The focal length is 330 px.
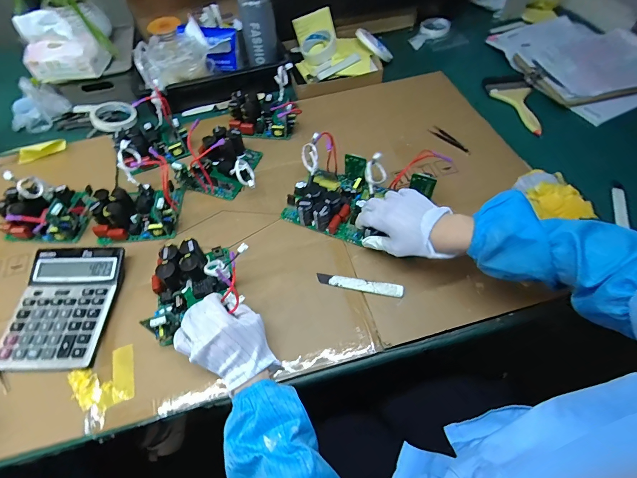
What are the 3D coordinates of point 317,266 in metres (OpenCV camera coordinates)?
(-0.002, 0.046, 0.551)

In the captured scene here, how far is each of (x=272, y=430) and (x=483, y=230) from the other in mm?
352

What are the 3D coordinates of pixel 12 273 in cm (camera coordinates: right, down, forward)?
(-52.1, 5.8, 56.8)

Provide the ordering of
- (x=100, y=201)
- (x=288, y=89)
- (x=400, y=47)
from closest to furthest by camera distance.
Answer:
(x=100, y=201) → (x=288, y=89) → (x=400, y=47)

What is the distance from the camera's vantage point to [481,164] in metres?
0.66

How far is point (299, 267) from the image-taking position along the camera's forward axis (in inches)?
21.75

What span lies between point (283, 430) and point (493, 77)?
919mm

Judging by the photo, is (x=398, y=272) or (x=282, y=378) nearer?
(x=282, y=378)

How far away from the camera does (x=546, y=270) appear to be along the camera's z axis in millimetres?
402

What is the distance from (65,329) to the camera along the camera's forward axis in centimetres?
49.0

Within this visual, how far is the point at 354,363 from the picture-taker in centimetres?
47.0

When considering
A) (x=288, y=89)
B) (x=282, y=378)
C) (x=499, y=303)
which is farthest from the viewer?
(x=288, y=89)

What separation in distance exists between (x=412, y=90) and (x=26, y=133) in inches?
35.96

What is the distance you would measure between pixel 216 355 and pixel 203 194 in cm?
33.9

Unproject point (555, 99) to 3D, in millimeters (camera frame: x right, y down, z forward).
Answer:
(555, -327, 781)

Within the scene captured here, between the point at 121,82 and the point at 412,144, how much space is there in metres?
0.70

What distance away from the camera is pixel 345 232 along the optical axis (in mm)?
582

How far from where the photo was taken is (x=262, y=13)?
0.73 m

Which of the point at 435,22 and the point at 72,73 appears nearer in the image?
the point at 72,73

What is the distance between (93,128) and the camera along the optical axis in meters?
0.79

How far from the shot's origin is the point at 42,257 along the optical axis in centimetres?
54.6

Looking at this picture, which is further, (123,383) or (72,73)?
(72,73)

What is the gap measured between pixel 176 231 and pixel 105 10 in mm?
666
